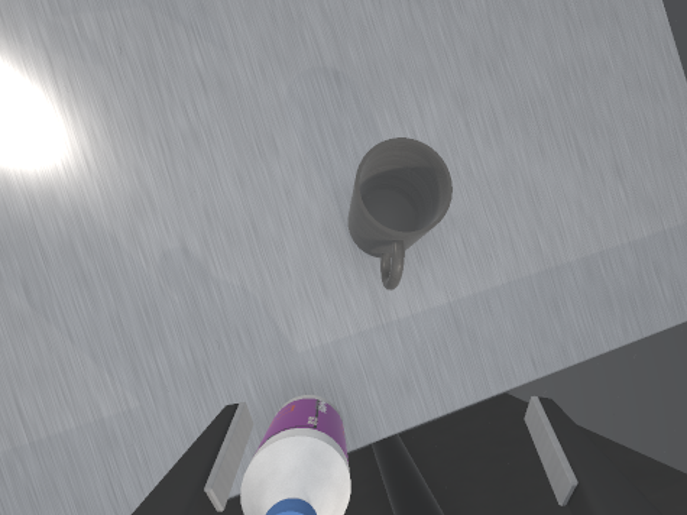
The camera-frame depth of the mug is 36 cm.
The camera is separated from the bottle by 20 cm.
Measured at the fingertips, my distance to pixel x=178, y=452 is 31 cm.
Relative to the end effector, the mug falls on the right.
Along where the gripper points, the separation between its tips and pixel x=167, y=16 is 36 cm.
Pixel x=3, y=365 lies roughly 39 cm from the fingertips.
